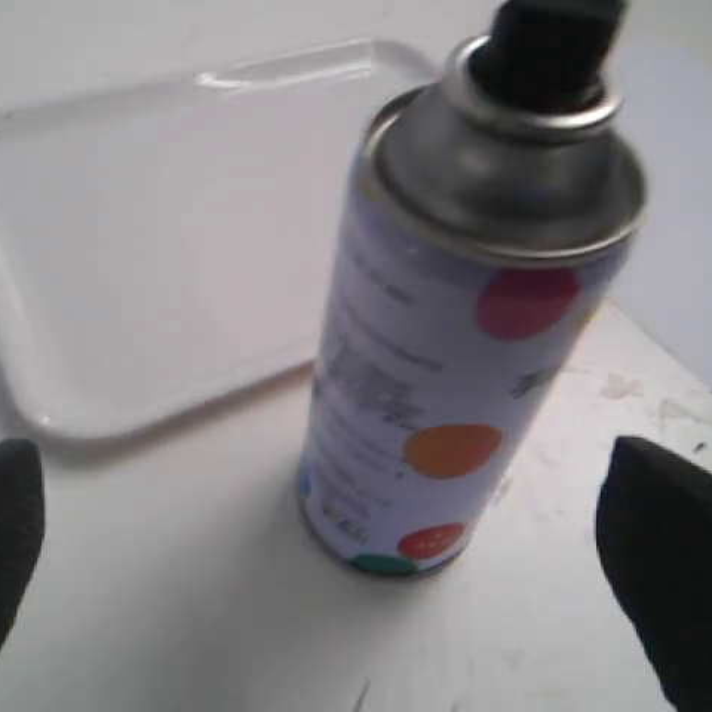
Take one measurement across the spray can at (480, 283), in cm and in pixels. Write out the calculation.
Actual size ≈ 5.4 cm
Edge pixels: (336, 258), (599, 304)
Size in the image = √((599 − 336)² + (304 − 258)²) = 267 px
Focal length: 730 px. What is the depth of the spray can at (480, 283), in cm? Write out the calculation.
Distance = focal length × actual size / size in the image = 730 × 5.4 / 267 = 14.8 cm
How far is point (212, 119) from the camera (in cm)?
36.9
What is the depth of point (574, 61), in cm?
12.3
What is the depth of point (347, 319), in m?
0.159
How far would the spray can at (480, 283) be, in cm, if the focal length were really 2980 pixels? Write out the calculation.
Distance = focal length × actual size / size in the image = 2980 × 5.4 / 267 = 60.3 cm
